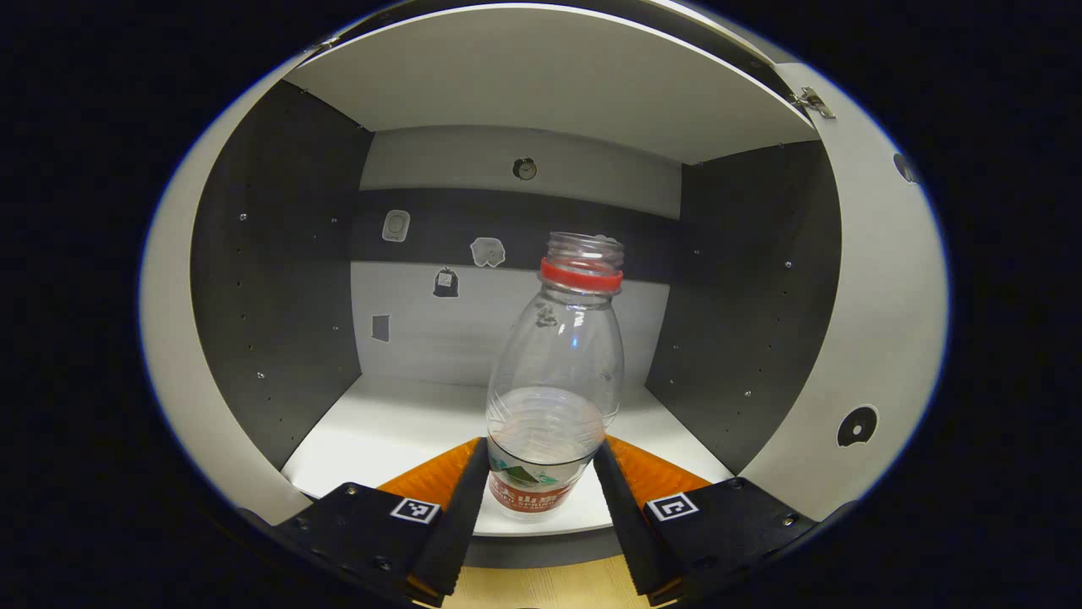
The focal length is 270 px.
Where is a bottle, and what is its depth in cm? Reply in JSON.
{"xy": [558, 370], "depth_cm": 9.3}
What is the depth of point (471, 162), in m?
0.31
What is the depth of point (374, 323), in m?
0.35
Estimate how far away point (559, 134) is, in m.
0.31
